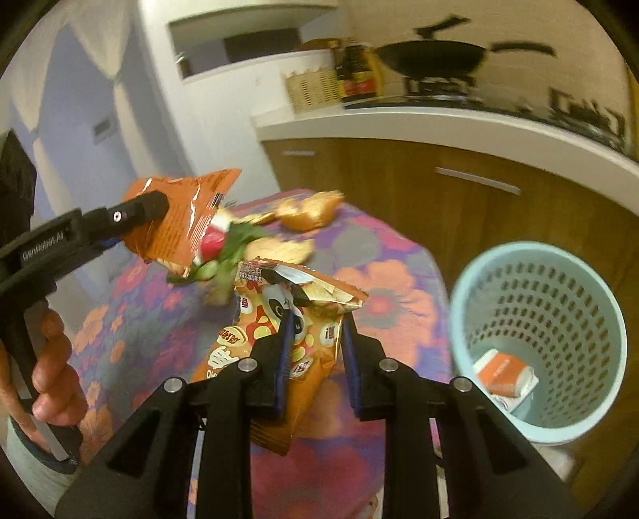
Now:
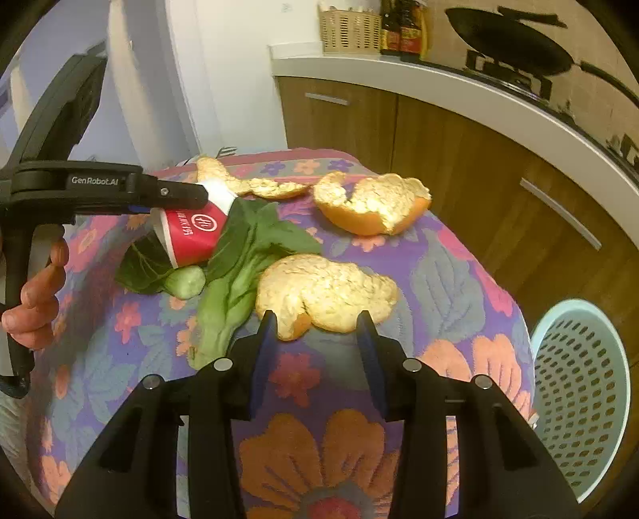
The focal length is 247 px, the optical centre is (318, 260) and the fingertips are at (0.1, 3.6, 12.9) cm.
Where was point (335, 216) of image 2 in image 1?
[288, 222]
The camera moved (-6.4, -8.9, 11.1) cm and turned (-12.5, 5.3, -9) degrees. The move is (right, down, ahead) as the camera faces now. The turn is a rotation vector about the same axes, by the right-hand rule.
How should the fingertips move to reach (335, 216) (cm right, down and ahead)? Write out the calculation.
Match in image 1: (288, 222)
Lens distortion: small
With the camera's turn undone = (288, 222) rotated by (12.5, -5.3, 9) degrees = (273, 157)
Parallax in x = 273 - 335 = -62 px
Pixels from centre = 273 - 318 = -45 px
Depth = (focal length · move right - pixels from centre · move ahead) / parallax = (247 · (-6.4) - (-45) · 11.1) / (-62) = (-1580.8 - (-499.5)) / (-62) = -1081.3 / (-62) = 17.4 cm
Right of the camera = (x - centre x) · depth / focal length = (335 - 318) · 17.4 / 247 = 1.2 cm
Down from the camera = (y - centre y) · depth / focal length = (216 - 260) · 17.4 / 247 = -3.1 cm
Offset = (right, down, depth) - fingertips = (1.2, -3.1, 17.4) - (0.1, 3.6, 12.9) = (1.1, -6.7, 4.5) cm
Would closing now pinch that exact spot? no
